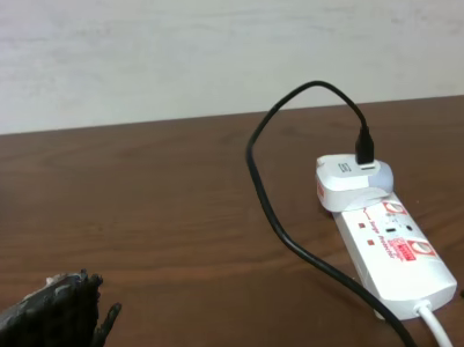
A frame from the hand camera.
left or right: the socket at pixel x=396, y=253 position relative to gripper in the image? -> Right.
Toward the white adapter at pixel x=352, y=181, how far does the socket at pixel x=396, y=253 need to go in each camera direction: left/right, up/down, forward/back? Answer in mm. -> 27 mm to the left, 57 mm up and 41 mm forward.
